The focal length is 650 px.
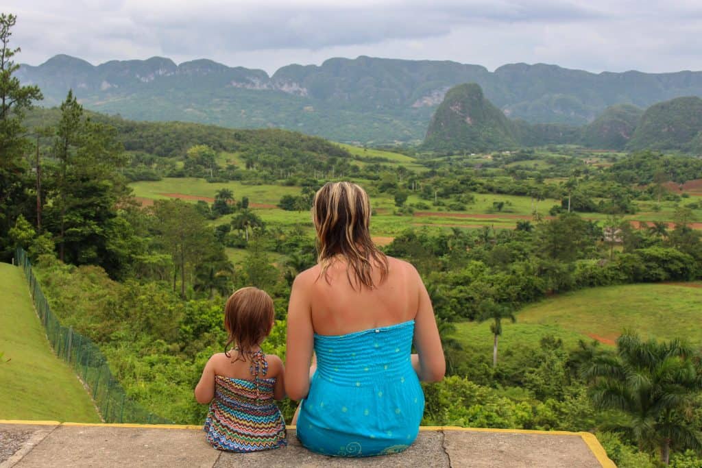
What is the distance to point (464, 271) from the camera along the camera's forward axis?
3453 centimetres

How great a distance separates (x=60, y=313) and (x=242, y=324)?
422 inches

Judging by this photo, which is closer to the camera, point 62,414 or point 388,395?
point 388,395

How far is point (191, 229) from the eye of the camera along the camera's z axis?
29656 millimetres

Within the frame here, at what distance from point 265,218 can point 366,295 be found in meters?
51.6

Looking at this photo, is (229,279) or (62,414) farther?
(229,279)

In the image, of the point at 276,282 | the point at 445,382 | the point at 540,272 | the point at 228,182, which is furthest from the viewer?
the point at 228,182

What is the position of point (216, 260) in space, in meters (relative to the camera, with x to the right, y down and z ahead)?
(-6.35, 1.27, 30.75)

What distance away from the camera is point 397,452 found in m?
3.07

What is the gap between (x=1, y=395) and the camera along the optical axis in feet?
23.2

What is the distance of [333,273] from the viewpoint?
9.21 feet

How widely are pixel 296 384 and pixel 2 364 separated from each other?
21.6 ft

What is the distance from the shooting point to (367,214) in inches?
111

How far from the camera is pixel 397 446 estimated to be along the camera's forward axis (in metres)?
3.02

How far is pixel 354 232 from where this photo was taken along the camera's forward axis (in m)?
2.83

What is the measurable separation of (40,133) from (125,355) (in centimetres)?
1052

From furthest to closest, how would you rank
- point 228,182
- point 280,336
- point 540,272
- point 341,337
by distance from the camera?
point 228,182
point 540,272
point 280,336
point 341,337

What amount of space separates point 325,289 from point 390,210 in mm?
58845

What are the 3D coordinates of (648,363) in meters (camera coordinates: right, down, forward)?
(5.39, 2.34, 11.74)

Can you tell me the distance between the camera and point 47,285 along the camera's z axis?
14273mm

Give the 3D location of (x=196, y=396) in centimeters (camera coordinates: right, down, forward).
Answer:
(-78, 82, 329)

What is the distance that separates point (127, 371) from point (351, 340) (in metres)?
8.55
